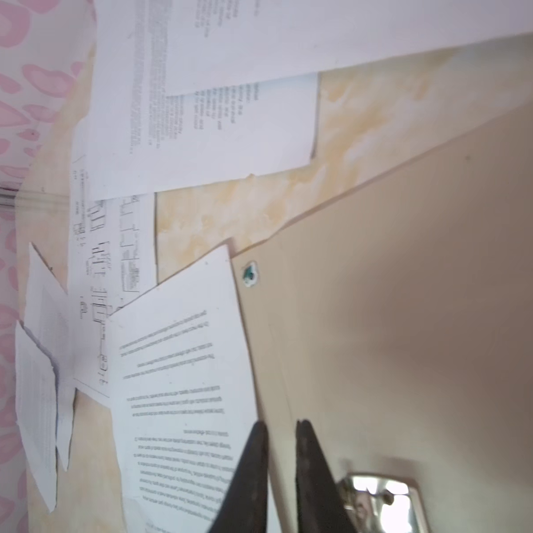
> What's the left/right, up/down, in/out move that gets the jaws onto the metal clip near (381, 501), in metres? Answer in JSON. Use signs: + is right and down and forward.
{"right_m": 0.042, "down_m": 0.045, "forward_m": 0.006}
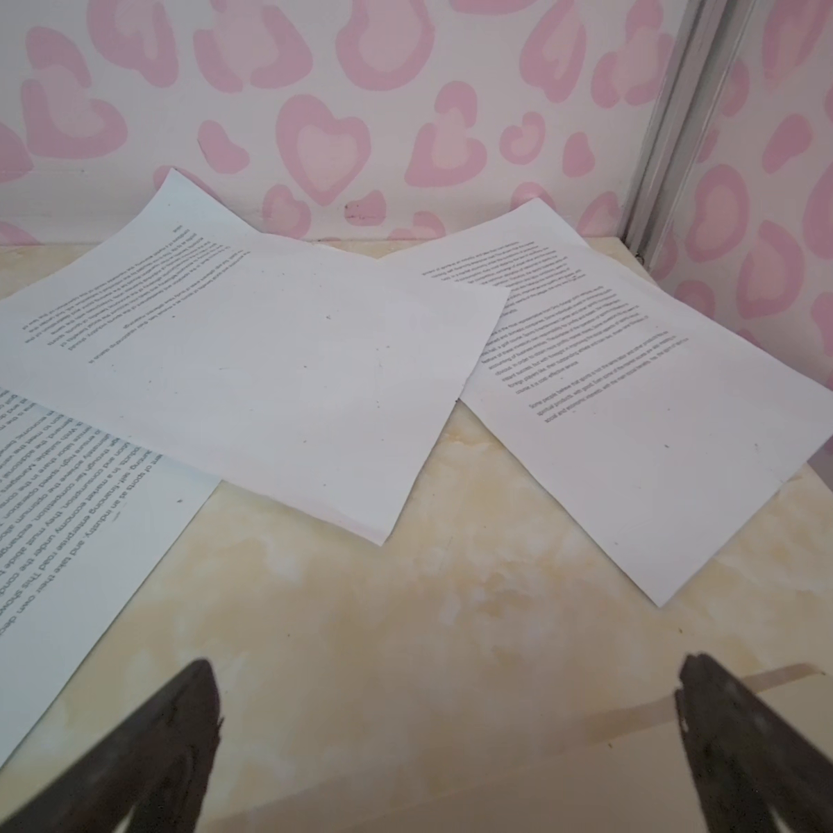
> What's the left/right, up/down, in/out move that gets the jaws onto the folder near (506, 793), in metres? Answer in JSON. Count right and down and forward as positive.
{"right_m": 0.020, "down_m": 0.083, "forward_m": 0.023}
